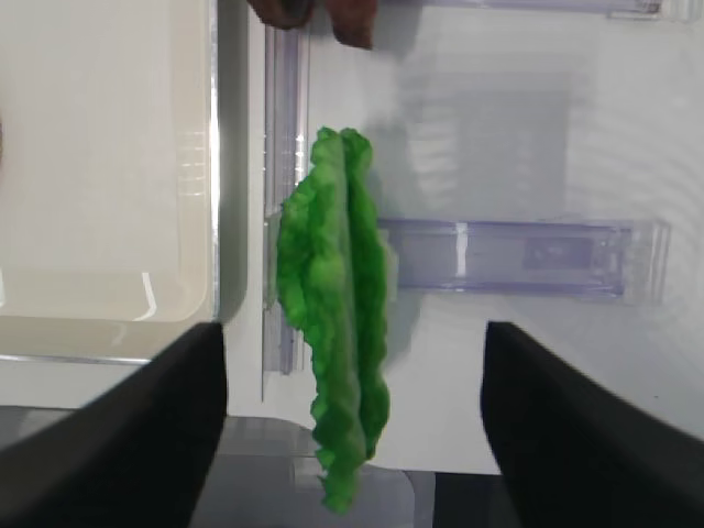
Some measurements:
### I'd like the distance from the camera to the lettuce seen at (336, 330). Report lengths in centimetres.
Approx. 12.6 cm

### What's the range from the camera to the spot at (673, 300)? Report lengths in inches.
Approx. 10.0 in

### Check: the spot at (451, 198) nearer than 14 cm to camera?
No

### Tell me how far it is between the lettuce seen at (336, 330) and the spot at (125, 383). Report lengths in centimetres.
Approx. 4.9 cm

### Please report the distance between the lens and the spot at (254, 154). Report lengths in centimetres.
Approx. 24.2 cm

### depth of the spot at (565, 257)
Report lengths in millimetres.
Approx. 251 mm

